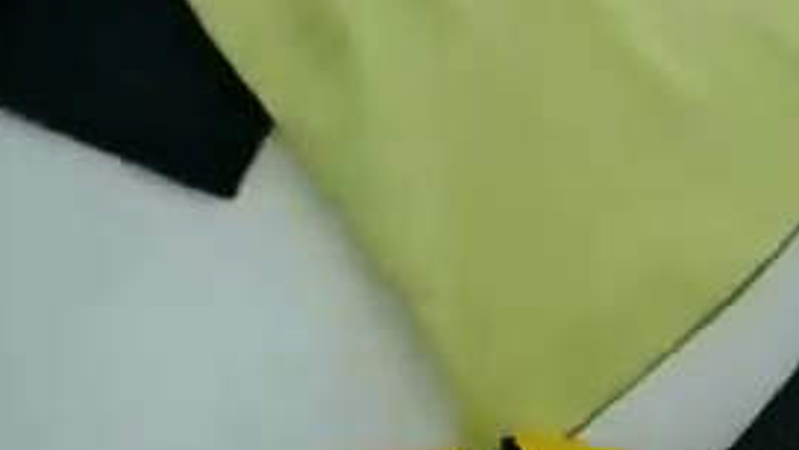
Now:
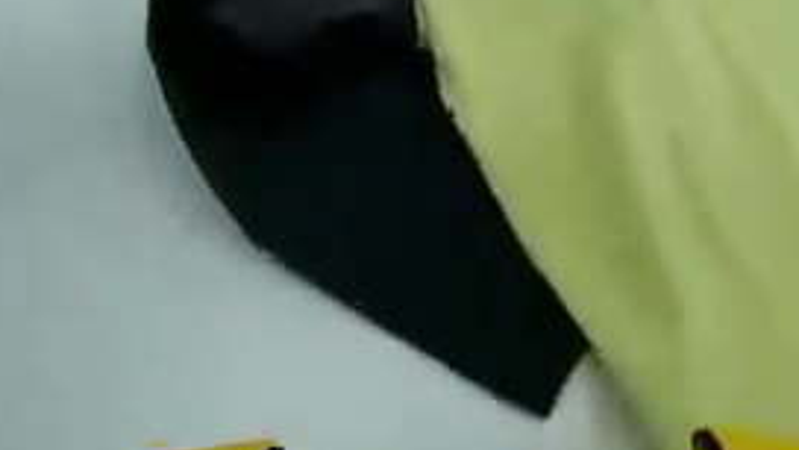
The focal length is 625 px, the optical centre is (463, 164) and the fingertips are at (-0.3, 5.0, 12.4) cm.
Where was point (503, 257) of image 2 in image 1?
[189, 52]
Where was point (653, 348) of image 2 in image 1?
[328, 106]
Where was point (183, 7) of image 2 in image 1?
out of view
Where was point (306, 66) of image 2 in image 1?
out of view
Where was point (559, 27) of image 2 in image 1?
out of view
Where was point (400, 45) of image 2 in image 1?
out of view
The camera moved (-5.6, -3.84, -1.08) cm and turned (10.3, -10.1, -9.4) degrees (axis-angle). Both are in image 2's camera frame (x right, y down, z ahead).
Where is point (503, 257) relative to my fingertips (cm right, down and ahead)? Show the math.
In image 1: (189, 52)
Lens distortion: too large to triangulate
Estimated depth ≈ 18.8 cm
Right of the camera = (x - centre x) * depth / focal length = (503 - 463) * 18.8 / 625 = 1.2 cm
Down from the camera = (y - centre y) * depth / focal length = (257 - 164) * 18.8 / 625 = 2.8 cm
From the fingertips = (right, down, depth) - fingertips = (1.2, 2.8, 18.8) - (-0.3, 5.0, 12.4) = (1.5, -2.2, 6.4) cm
Between the fingers? no
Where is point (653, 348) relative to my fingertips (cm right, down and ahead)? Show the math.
In image 1: (328, 106)
Lens distortion: significant, but it mostly cancels in the depth
Without the rotation = (328, 106) rotated by (-10.3, 10.1, 9.4) degrees = (442, 207)
Parallax in x = 442 - 653 = -211 px
Pixels from centre = 442 - 463 = -21 px
Depth = (focal length * move right - pixels from centre * move ahead) / parallax = (625 * (-5.6) - (-21) * (-1.08)) / (-211) = (-3500 - 22.68) / (-211) = -3522.68 / (-211) = 16.7 cm
Right of the camera ≈ 5.4 cm
Down from the camera ≈ 5.2 cm
From the fingertips = (right, down, depth) - fingertips = (5.4, 5.2, 16.7) - (-0.3, 5.0, 12.4) = (5.7, 0.2, 4.3) cm
Between the fingers? no
